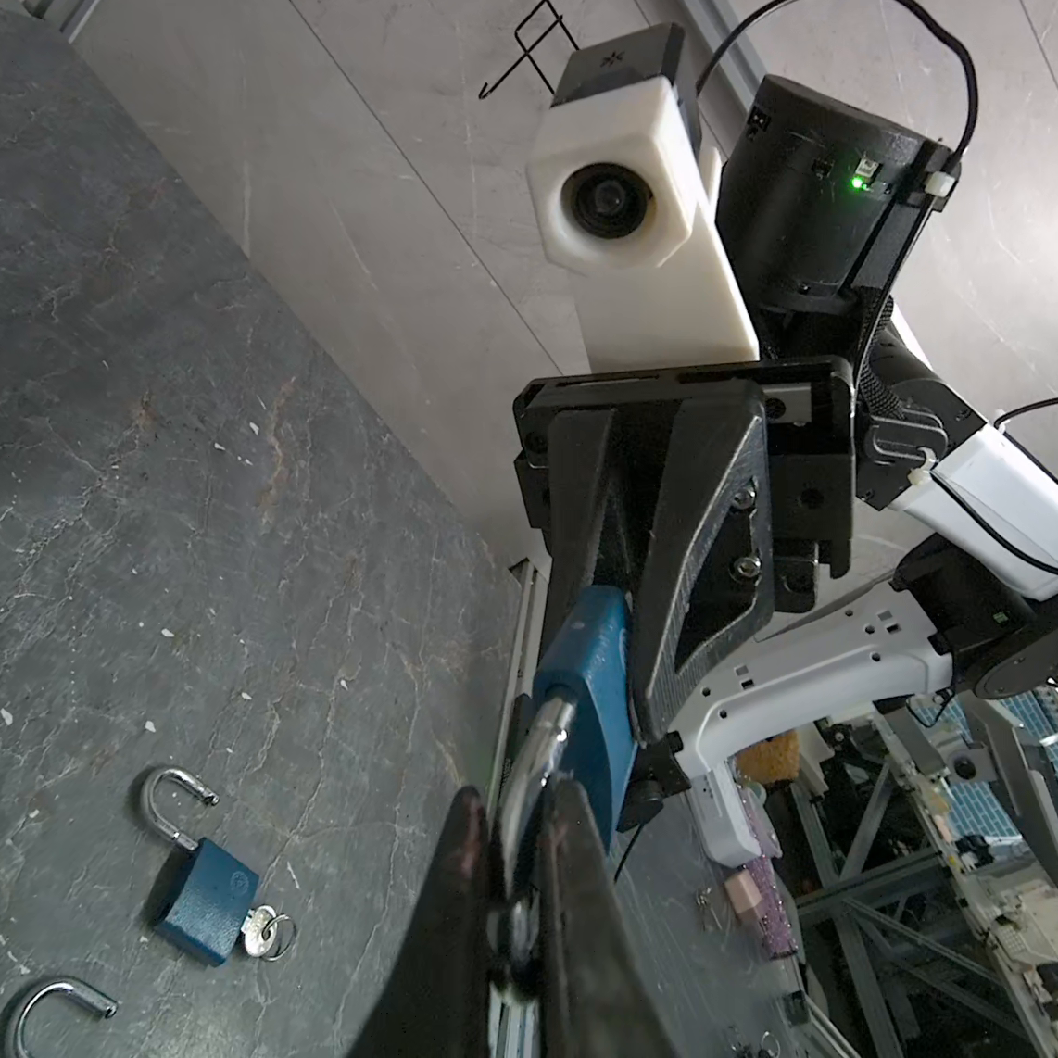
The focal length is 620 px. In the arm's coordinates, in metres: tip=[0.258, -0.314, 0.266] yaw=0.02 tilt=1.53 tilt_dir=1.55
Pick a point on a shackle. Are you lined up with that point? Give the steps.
Shackle: pixel (545, 750)
Where the gripper would land if lowered vertically: below the image
Gap right in the image: about -0.002 m
Gap up in the image: about 0.008 m
Image right, in the arm's axes = (cos(yaw), sin(yaw)) = (cos(0.02), sin(0.02)) = (1.000, 0.020)
Image up, in the arm's axes = (-sin(yaw), cos(yaw)) = (-0.020, 1.000)
Move = gap right * image right + gap up * image up = -0.002 * (1.000, 0.020) + 0.008 * (-0.020, 1.000) = (-0.002, 0.008) m
Goal = tip + move = (0.258, -0.314) + (-0.002, 0.008) = (0.256, -0.306) m
Length of the move = sqrt((-0.002)^2 + 0.008^2) = 0.008 m
Lined up (within 0.02 m)? 0.008 < 0.02, so yes
